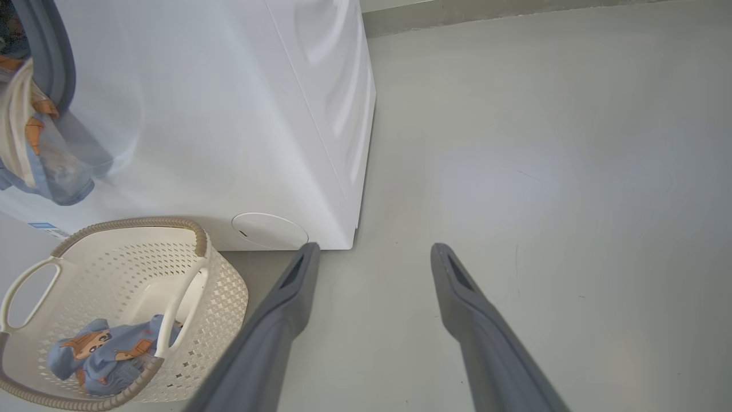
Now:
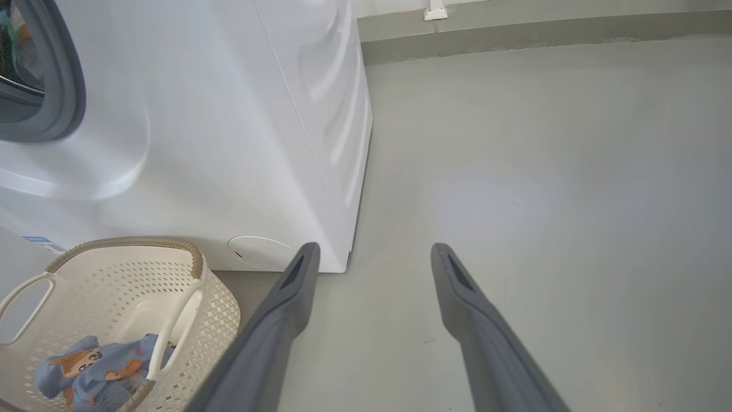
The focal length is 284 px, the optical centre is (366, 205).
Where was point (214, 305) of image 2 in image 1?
[220, 284]
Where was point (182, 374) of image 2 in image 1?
[191, 352]
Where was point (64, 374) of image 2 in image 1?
[75, 355]
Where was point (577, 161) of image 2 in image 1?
[591, 130]
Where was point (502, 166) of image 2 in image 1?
[512, 137]
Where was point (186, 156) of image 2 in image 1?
[181, 130]
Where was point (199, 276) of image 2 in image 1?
[203, 253]
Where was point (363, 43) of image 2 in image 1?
[365, 13]
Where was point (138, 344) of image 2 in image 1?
[147, 325]
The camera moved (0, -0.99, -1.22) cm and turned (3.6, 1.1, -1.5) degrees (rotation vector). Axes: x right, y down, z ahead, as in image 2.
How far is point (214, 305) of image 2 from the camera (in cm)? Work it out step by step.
In image 1: (220, 284)
Lens distortion: small
Without the rotation = (220, 284) rotated by (-3.6, -1.1, 1.5) degrees = (208, 300)
Shift in x = 208 − 214 = -6 px, too small to triangulate
Estimated depth ≈ 36.1 cm
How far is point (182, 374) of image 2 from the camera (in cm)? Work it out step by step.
In image 1: (191, 352)
Lens distortion: small
Without the rotation = (191, 352) rotated by (-3.6, -1.1, 1.5) degrees = (173, 372)
Shift in x = 173 − 182 = -9 px, too small to triangulate
Estimated depth ≈ 30.5 cm
